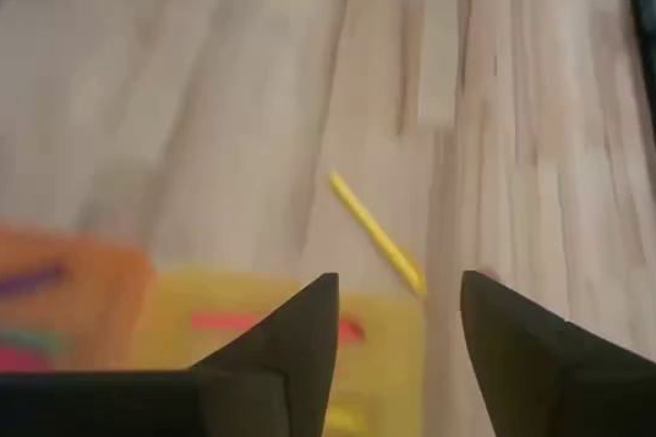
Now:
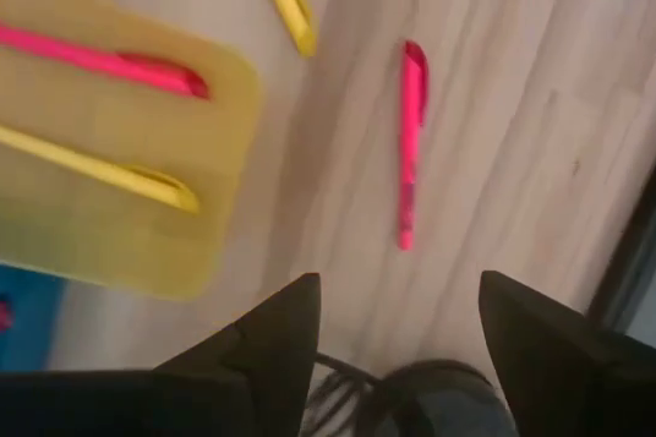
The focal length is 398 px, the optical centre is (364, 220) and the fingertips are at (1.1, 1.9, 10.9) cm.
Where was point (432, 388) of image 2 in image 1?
out of view
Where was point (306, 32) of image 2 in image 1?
[420, 282]
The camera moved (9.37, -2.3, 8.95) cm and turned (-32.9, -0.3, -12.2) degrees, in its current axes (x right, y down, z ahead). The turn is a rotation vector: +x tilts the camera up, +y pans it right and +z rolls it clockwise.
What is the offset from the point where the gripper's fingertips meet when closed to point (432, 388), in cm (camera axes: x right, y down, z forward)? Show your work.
Same point in image 1: out of view, so can't triangulate
Estimated depth: about 29.7 cm
Right of the camera = (x - centre x) * depth / focal length = (432 - 364) * 29.7 / 398 = 5.1 cm
Down from the camera = (y - centre y) * depth / focal length = (388 - 220) * 29.7 / 398 = 12.5 cm
From the fingertips = (right, down, depth) - fingertips = (5.1, 12.5, 29.7) - (1.1, 1.9, 10.9) = (4.0, 10.6, 18.8) cm
Would closing now pinch that exact spot? no
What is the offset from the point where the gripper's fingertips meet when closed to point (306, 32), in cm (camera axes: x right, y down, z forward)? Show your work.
Same point in image 1: (420, 282)
Lens distortion: small
With the camera's turn undone = (420, 282) rotated by (32.9, 0.3, 12.2) degrees = (437, 57)
Disparity in x = 437 - 306 = 131 px
Pixels from centre = 437 - 364 = 73 px
Depth = (focal length * move right - pixels from centre * move ahead) / disparity = (398 * 9.37 - 73 * 8.95) / 131 = (3729.26 - 653.35) / 131 = 3075.91 / 131 = 23.5 cm
Right of the camera = (x - centre x) * depth / focal length = (306 - 364) * 23.5 / 398 = -3.4 cm
Down from the camera = (y - centre y) * depth / focal length = (32 - 220) * 23.5 / 398 = -11.1 cm
From the fingertips = (right, down, depth) - fingertips = (-3.4, -11.1, 23.5) - (1.1, 1.9, 10.9) = (-4.5, -13.0, 12.6) cm
Would closing now pinch that exact spot? no
